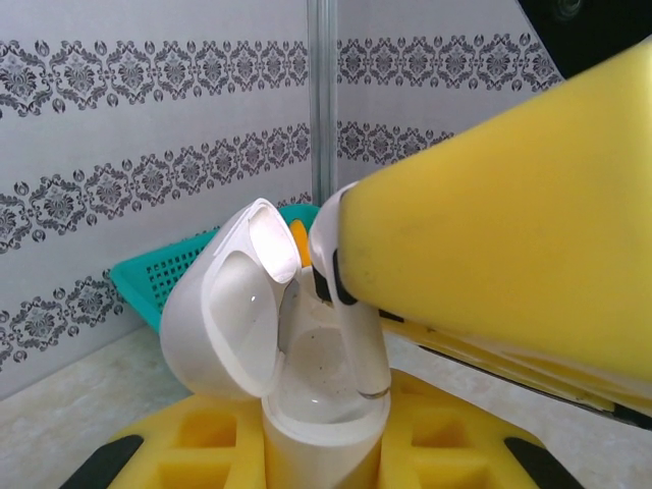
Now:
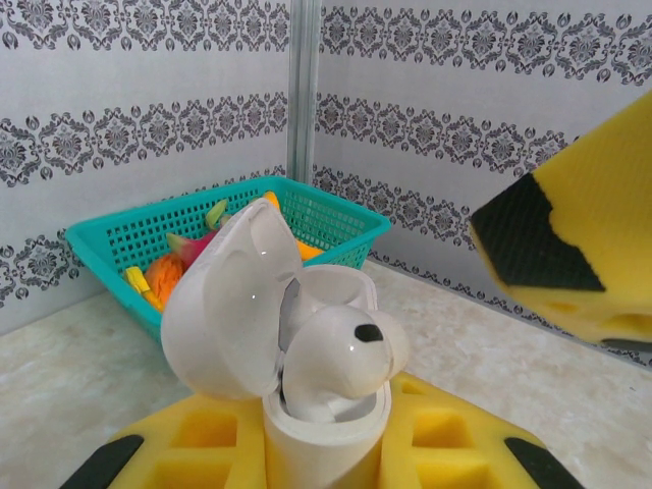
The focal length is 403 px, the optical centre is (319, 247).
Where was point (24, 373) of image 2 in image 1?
[79, 406]
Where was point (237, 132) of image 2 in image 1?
[263, 165]
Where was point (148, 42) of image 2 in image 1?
[177, 91]
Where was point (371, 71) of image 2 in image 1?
[388, 98]
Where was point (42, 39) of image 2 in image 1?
[85, 100]
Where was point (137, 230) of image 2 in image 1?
[173, 266]
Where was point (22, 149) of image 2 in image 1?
[71, 200]
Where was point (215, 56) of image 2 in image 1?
[239, 97]
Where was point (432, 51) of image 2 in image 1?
[447, 75]
